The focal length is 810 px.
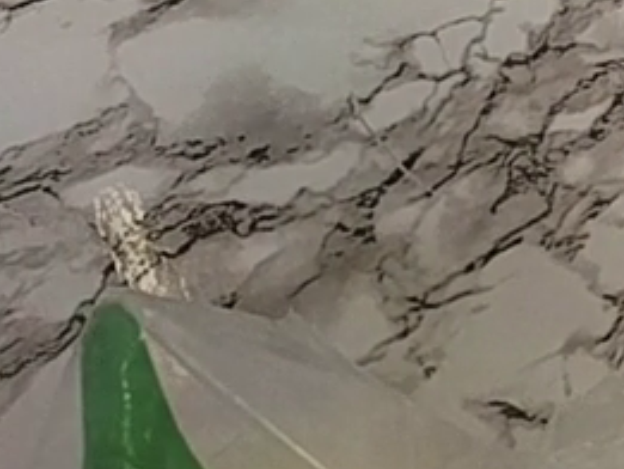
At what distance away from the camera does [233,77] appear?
184mm

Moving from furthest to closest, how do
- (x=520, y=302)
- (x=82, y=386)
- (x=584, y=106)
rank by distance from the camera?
(x=584, y=106)
(x=520, y=302)
(x=82, y=386)

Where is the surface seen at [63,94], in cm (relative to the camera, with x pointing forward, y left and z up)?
(17.6, 5.7, 3.1)

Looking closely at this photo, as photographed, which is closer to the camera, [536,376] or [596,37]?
[536,376]

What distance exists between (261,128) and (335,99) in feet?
0.063

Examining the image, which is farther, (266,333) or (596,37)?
(596,37)

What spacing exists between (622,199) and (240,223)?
0.094 meters

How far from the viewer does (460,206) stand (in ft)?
0.594

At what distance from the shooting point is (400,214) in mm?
178

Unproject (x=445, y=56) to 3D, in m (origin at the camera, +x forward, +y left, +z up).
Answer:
(0.195, -0.032, 0.044)

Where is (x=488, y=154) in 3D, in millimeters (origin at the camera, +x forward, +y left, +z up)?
(187, -42, 19)

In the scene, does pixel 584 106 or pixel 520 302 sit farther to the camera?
pixel 584 106

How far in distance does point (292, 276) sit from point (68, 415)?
54 mm

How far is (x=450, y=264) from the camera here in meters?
0.176

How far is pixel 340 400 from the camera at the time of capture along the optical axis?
162mm

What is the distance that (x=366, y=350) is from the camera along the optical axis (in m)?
0.166

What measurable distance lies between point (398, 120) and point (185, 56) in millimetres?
52

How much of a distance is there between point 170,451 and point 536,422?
0.077 meters

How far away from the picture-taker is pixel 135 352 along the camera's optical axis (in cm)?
15.9

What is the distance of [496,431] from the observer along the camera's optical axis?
16.3cm

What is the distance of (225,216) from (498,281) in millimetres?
62

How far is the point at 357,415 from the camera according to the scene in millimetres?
161

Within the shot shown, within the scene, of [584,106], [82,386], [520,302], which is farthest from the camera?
[584,106]
